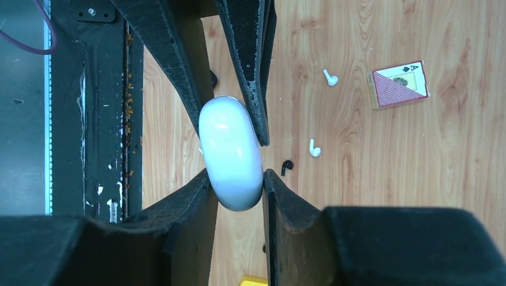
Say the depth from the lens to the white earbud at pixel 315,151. 0.448 meters
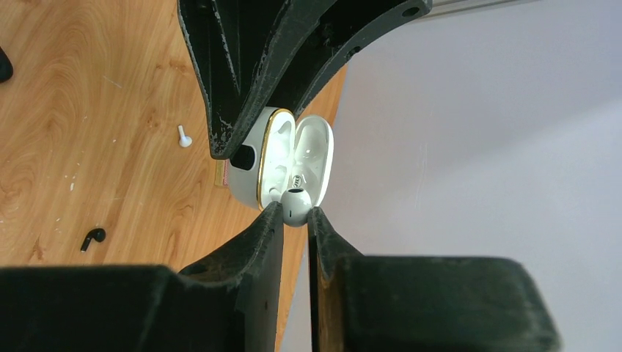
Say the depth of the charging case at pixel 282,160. 0.159 meters
